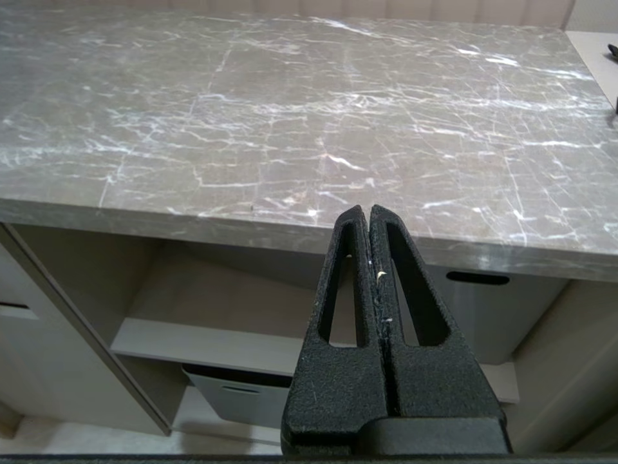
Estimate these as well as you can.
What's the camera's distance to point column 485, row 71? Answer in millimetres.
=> 544 millimetres
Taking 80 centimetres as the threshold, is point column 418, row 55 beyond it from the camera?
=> No
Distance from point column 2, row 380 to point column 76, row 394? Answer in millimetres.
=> 167 millimetres
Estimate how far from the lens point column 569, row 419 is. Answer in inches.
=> 23.1 inches
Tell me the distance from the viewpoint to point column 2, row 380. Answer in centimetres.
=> 92.0 centimetres
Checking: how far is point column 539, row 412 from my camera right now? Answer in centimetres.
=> 61.1 centimetres
